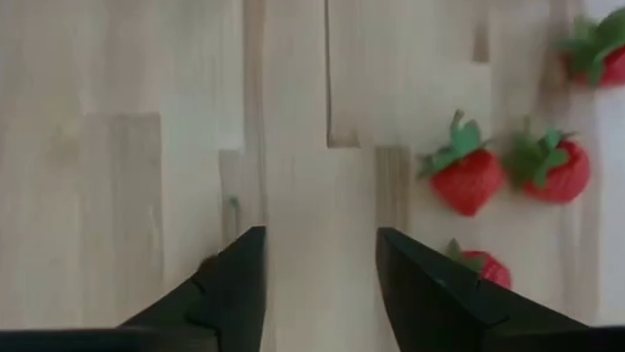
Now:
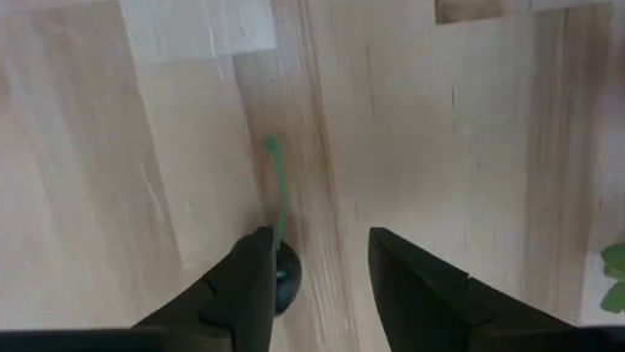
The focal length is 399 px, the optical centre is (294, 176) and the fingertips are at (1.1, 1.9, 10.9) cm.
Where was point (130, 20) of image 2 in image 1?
[165, 125]
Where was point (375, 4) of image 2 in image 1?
[297, 133]
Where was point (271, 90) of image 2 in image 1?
[237, 172]
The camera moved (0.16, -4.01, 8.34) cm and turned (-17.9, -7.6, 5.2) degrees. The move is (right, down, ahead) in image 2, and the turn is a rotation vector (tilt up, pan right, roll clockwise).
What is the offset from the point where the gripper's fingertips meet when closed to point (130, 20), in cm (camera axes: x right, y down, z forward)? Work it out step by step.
In image 1: (165, 125)
Lens distortion: small
Corrected for the turn = (165, 125) rotated by (17.9, 7.6, -5.2) degrees = (203, 4)
Disparity in x = 203 - 130 = 73 px
Pixels from centre = 203 - 294 = -91 px
Depth = (focal length · move right - pixels from centre · move ahead) / disparity = (399 · 0.16 - (-91) · 8.34) / 73 = (63.84 - (-758.94)) / 73 = 822.78 / 73 = 11.3 cm
Right of the camera = (x - centre x) · depth / focal length = (130 - 294) · 11.3 / 399 = -4.6 cm
Down from the camera = (y - centre y) · depth / focal length = (20 - 176) · 11.3 / 399 = -4.4 cm
From the fingertips = (right, down, depth) - fingertips = (-4.6, -4.4, 11.3) - (1.1, 1.9, 10.9) = (-5.7, -6.3, 0.4) cm
Would closing now pinch that exact spot? no
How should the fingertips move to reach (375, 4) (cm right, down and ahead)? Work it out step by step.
In image 1: (297, 133)
Lens distortion: small
Corrected for the turn = (297, 133) rotated by (17.9, 7.6, -5.2) degrees = (343, -6)
Disparity in x = 343 - 375 = -32 px
Pixels from centre = 343 - 294 = 49 px
Depth = (focal length · move right - pixels from centre · move ahead) / disparity = (399 · 0.16 - 49 · 8.34) / (-32) = (63.84 - 408.66) / (-32) = -344.82 / (-32) = 10.8 cm
Right of the camera = (x - centre x) · depth / focal length = (375 - 294) · 10.8 / 399 = 2.2 cm
Down from the camera = (y - centre y) · depth / focal length = (4 - 176) · 10.8 / 399 = -4.7 cm
From the fingertips = (right, down, depth) - fingertips = (2.2, -4.7, 10.8) - (1.1, 1.9, 10.9) = (1.1, -6.6, -0.1) cm
Would closing now pinch that exact spot? no
